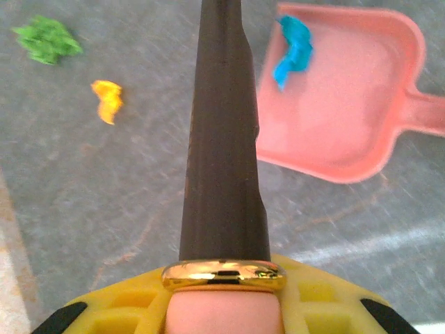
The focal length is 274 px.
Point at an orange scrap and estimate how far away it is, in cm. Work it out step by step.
Pixel: (107, 100)
Opposite edges: (104, 80), (114, 119)
Apparent size = √((114 − 104)² + (119 − 80)²) = 40 px
True size ≈ 4.7 cm
Depth = focal length × true size / apparent size = 274 × 4.7 / 40 = 32.2 cm
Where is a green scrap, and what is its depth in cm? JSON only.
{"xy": [47, 40], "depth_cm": 33.2}
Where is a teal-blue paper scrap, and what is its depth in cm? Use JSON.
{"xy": [292, 48], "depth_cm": 24.5}
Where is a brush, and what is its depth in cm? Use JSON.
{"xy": [222, 139], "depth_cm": 7.3}
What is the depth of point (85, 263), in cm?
37.4
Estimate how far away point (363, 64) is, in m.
0.241
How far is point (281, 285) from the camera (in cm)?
6.2
